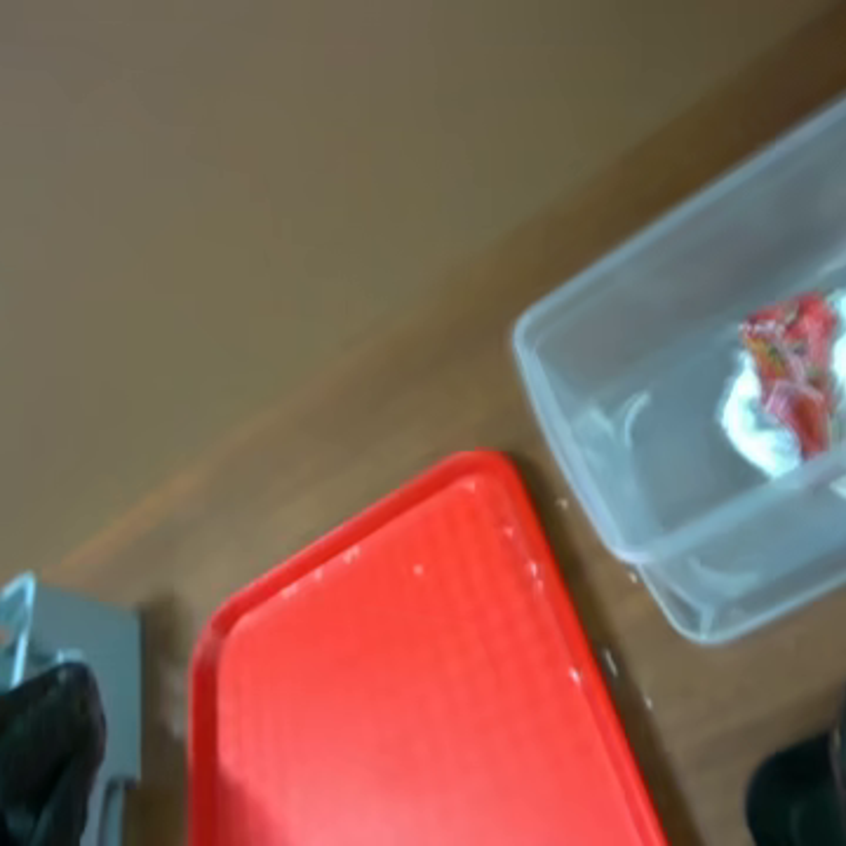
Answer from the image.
- hand lateral shift for the red wrapper: Right: 7.2 in
- forward gap from the fingertips along the gripper's axis to the red wrapper: 13.8 in
